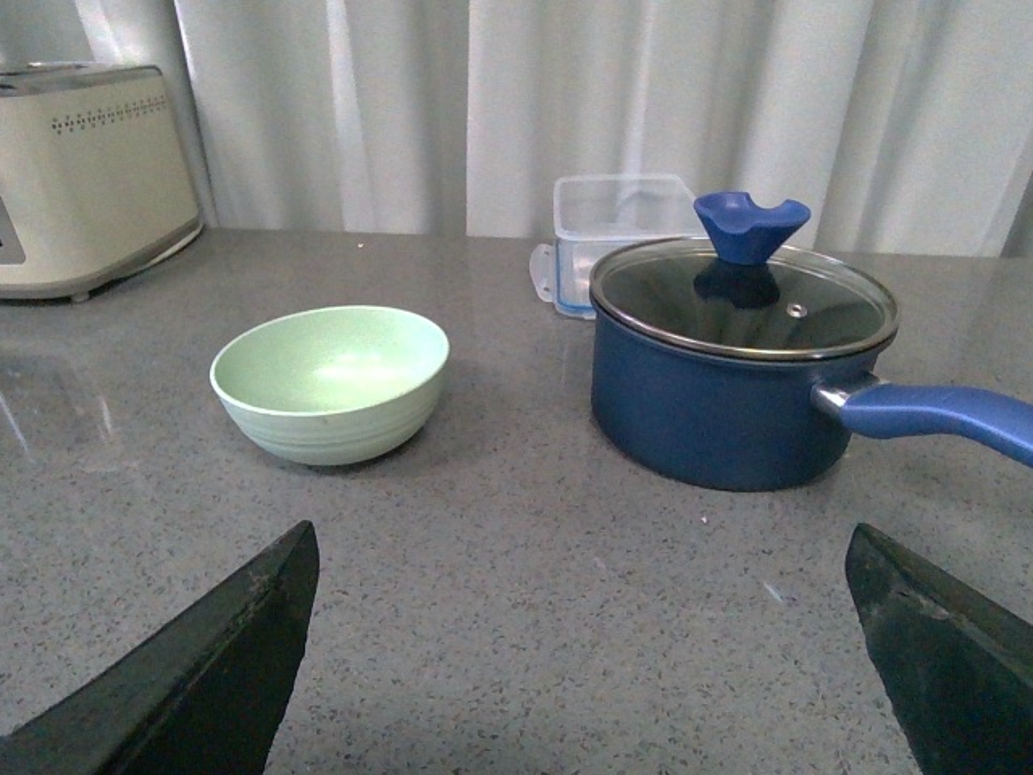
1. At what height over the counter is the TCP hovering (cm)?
16
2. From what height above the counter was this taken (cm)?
23
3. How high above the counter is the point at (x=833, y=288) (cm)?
9
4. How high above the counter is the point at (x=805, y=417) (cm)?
5
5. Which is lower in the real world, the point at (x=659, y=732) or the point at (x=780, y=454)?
point at (x=659, y=732)
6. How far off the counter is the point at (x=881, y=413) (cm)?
8
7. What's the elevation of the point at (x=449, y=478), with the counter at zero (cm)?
0
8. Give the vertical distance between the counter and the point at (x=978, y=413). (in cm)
9
